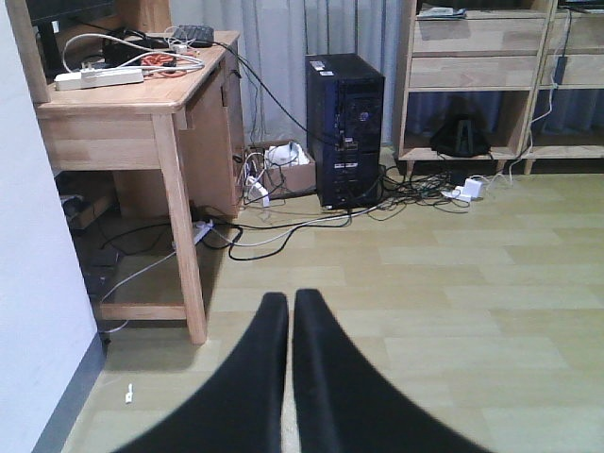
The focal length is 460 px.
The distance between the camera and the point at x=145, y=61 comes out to 131 centimetres.
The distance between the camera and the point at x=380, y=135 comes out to 198 centimetres.
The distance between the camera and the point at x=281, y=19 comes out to 238 centimetres.
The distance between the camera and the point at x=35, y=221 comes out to 102 centimetres.
